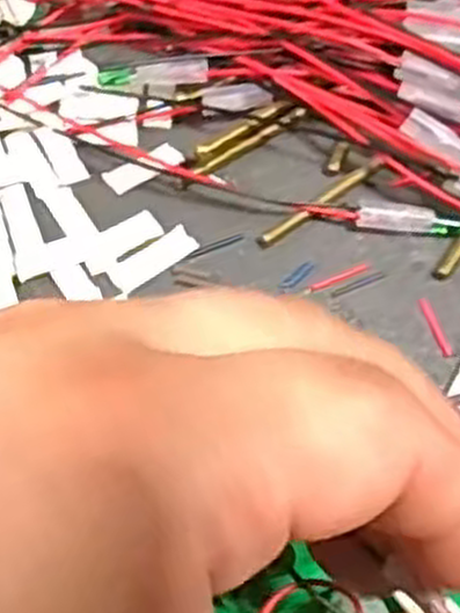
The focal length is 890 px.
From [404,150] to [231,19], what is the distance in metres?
0.06

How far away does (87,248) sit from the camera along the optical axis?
0.722ft

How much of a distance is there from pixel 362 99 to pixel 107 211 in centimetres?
7.1

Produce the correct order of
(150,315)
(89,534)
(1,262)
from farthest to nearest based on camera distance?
(1,262) > (150,315) > (89,534)

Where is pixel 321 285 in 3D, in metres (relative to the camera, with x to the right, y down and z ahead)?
(0.022, -0.006, 0.226)

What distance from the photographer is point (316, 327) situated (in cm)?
13.7

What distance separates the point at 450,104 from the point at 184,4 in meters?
0.07

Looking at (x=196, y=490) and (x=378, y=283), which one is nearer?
(x=196, y=490)

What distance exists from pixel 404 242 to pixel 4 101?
11.0 centimetres

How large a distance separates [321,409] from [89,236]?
0.12 meters

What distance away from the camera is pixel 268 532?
0.343ft

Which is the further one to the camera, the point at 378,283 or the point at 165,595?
the point at 378,283

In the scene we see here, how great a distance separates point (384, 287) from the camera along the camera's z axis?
9.01 inches

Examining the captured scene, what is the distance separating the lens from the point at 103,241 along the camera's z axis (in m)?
0.22

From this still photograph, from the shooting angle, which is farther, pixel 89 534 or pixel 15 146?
pixel 15 146

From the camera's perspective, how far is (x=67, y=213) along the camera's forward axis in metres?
0.22

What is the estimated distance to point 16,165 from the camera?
22.5 cm

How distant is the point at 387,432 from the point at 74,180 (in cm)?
13.4

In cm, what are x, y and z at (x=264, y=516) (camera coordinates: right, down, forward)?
(0.4, 2.3, 10.4)

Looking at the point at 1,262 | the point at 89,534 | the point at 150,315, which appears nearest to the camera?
the point at 89,534

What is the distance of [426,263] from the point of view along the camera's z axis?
0.756 feet

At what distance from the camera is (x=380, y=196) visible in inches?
9.28

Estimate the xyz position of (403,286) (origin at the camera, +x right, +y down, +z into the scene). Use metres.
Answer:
(0.043, -0.005, 0.229)
